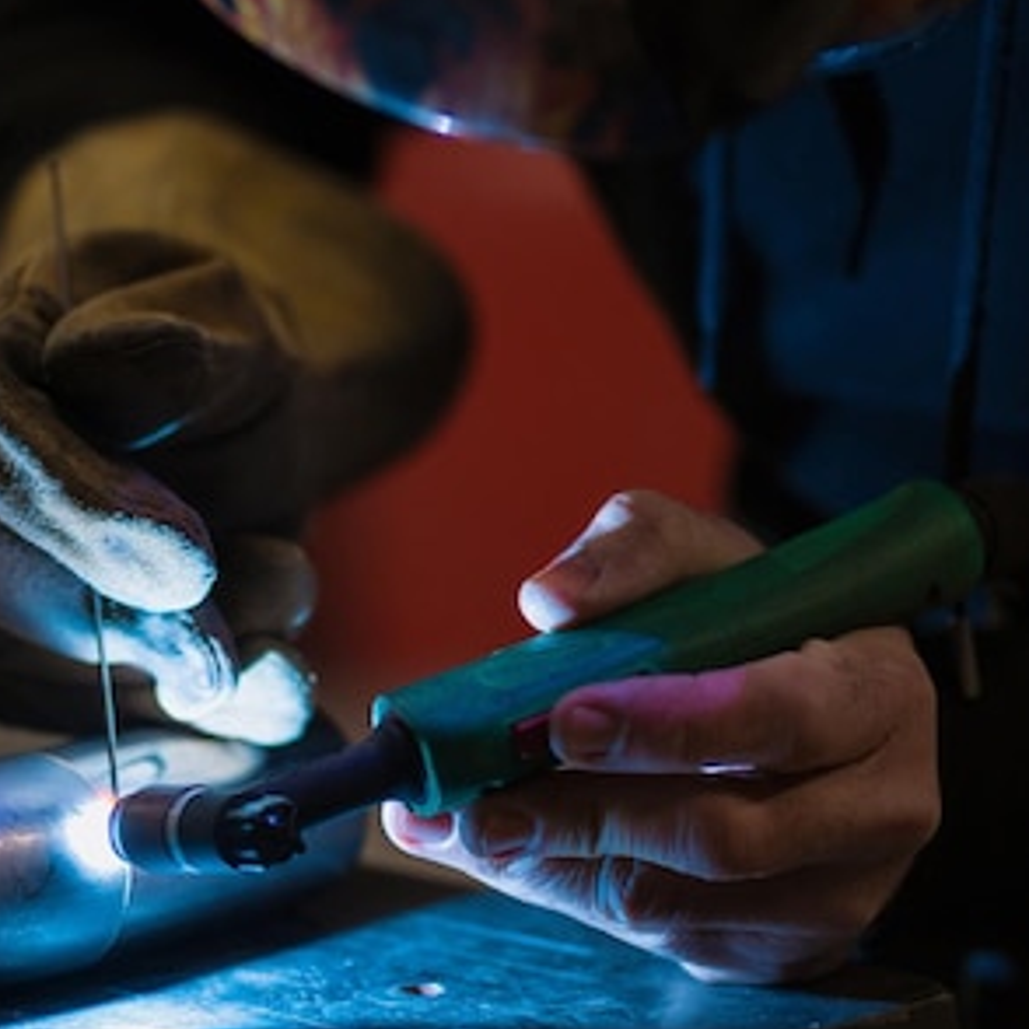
**Estimate, in the real 3D scene, the distance from the spot at pixel (x=36, y=474) to the spot at pixel (x=533, y=813). A rough figure will do.**
0.14 meters or so.

**Give me the depth of the welding torch seen at (x=540, y=670). A rough figure will do.**
Depth: 0.80 meters.

**How far back from the lens is the spot at pixel (x=113, y=1009)? A rough figure will do.**
It's 0.82 meters away.

**By how much does the camera's distance to the tan leather glove seen at (x=159, y=421) exceed its distance to the spot at pixel (x=271, y=12)? A rough figure will do.**
Estimated 0.14 meters.

**I'd like the distance from the camera to the torch nozzle seen at (x=264, y=806). A rough figure will do.**
It's 0.79 meters away.

